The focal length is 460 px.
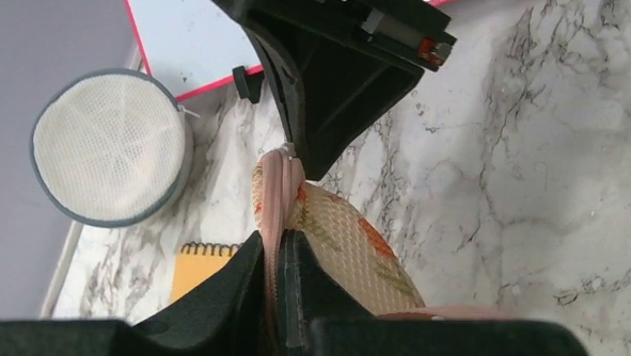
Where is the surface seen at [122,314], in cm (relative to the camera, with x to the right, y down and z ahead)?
(-23.3, 16.5, 54.4)

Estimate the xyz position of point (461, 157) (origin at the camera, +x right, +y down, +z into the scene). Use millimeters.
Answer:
(107, -15, 344)

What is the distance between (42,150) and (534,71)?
17.84 inches

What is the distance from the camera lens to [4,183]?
0.590m

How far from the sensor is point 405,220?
1.176ft

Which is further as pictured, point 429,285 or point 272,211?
point 429,285

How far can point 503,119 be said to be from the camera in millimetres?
332

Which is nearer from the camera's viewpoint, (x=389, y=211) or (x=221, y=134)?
(x=389, y=211)

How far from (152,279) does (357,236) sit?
1.389 ft

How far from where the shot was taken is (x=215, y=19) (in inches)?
17.86

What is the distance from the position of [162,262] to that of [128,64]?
322 mm

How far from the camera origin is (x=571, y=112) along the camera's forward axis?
12.12 inches

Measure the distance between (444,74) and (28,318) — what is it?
2.180ft

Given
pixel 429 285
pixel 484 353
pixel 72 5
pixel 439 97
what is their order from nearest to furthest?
pixel 484 353 → pixel 429 285 → pixel 439 97 → pixel 72 5

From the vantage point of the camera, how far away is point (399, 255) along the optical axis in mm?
355

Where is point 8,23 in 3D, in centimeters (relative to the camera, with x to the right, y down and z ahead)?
(-37.7, -18.9, 55.0)

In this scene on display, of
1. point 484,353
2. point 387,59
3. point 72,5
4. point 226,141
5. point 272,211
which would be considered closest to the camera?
point 484,353

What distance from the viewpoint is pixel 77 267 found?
0.627 m

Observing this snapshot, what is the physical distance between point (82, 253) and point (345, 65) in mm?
568

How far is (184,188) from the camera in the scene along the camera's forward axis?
20.61 inches

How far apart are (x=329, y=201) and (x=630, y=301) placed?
20.9cm

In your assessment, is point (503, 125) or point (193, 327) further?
point (503, 125)

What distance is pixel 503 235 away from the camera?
1.035 ft
